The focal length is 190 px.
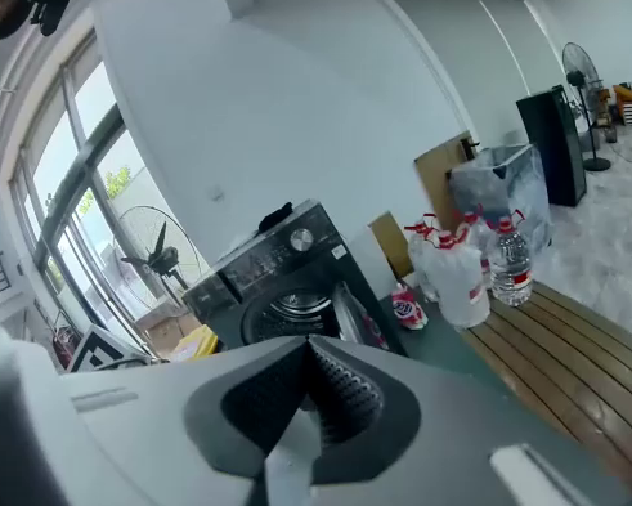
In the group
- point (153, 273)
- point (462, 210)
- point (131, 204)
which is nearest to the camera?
point (153, 273)

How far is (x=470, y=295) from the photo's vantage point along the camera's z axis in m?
0.791

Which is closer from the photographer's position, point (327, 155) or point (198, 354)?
point (198, 354)

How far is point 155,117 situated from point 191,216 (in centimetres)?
85.0

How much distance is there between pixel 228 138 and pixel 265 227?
0.814 metres

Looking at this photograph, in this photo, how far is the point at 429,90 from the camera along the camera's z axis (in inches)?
43.33

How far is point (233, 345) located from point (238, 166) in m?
1.106

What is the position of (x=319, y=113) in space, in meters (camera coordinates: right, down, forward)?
(0.030, -0.932, 1.132)

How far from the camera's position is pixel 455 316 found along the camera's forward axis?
870 millimetres

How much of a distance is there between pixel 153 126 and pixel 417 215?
84.49 inches

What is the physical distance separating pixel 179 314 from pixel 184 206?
0.798 m

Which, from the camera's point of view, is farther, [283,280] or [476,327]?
[476,327]

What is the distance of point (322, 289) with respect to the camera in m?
0.636

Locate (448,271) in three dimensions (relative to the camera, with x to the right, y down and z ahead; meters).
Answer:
(0.612, 0.088, 0.805)

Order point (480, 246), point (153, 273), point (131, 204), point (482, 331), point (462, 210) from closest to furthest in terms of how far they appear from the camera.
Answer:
point (482, 331)
point (480, 246)
point (153, 273)
point (462, 210)
point (131, 204)

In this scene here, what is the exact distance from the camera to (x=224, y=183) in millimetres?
1238

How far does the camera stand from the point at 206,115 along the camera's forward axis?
42.11 inches

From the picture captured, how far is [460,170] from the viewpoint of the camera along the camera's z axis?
113.0cm

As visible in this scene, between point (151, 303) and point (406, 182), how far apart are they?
290.2 cm

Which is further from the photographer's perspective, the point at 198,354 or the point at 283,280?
the point at 198,354

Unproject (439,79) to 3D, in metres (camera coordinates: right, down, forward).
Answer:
(0.992, -1.359, 1.058)

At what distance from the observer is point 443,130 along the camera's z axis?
1198mm

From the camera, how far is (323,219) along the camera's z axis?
22.74 inches
